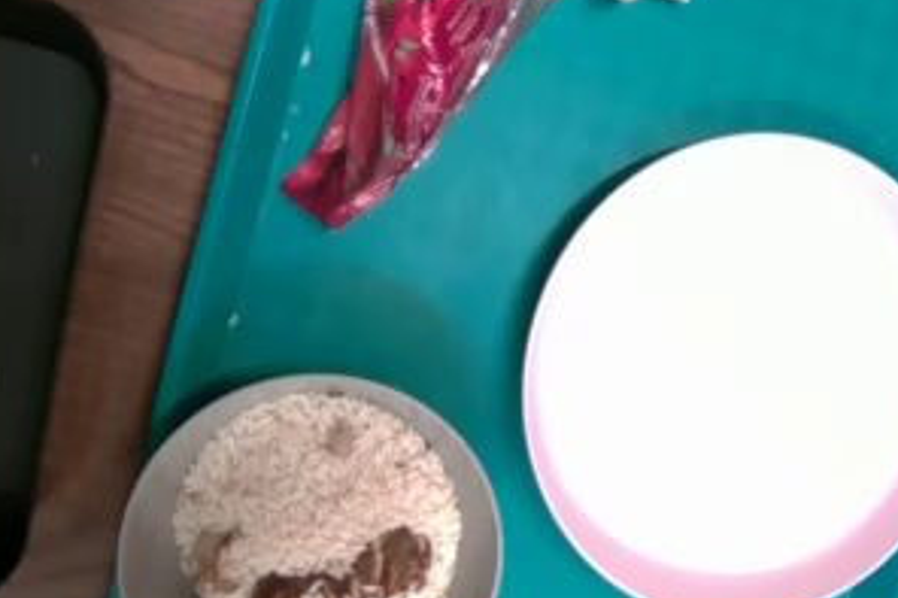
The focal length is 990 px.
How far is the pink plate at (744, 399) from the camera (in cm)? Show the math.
Actual size ≈ 18.8 cm
Edge pixels: (638, 597), (857, 157)
Apparent size = √((857 - 638)² + (597 - 157)²) = 491 px
Depth = focal length × actual size / apparent size = 990 × 18.8 / 491 = 37.9 cm
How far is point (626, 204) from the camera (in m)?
0.36
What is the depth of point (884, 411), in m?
0.41
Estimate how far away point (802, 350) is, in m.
0.39
